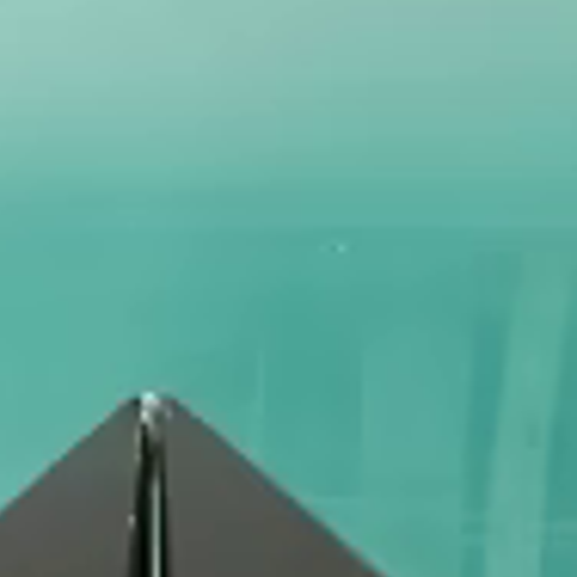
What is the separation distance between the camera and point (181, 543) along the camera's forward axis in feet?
0.430

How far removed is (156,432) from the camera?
157 mm

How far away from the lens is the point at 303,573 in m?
0.123

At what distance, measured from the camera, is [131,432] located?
15.7cm

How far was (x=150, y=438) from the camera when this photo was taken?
0.509 feet
